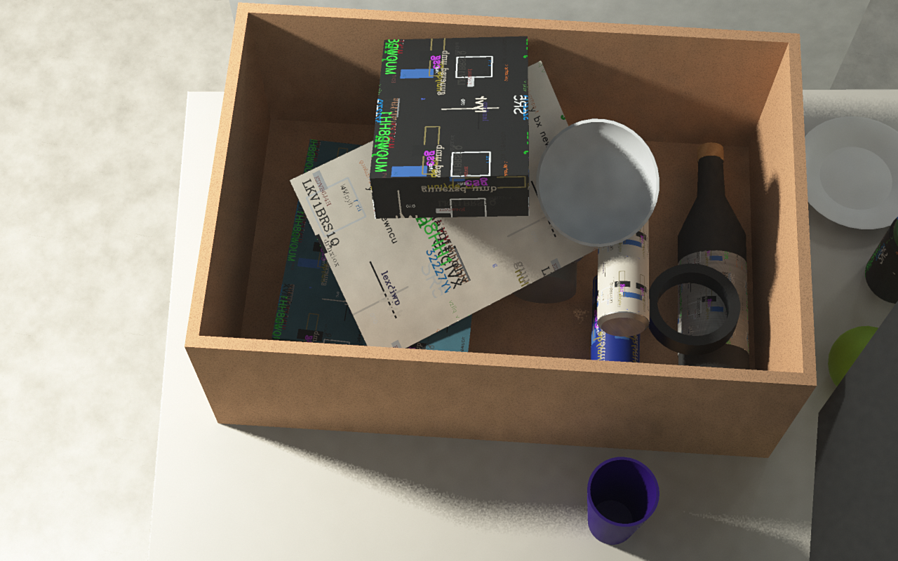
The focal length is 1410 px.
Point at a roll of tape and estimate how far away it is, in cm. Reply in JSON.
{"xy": [705, 280], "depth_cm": 151.7}
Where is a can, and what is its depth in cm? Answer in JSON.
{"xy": [624, 285], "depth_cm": 144.2}
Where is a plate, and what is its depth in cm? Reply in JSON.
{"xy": [853, 172], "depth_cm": 167.4}
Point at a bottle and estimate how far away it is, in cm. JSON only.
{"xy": [720, 252], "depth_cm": 154.6}
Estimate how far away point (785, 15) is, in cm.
217.4
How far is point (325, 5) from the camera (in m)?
2.15
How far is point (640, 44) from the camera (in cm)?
151.4
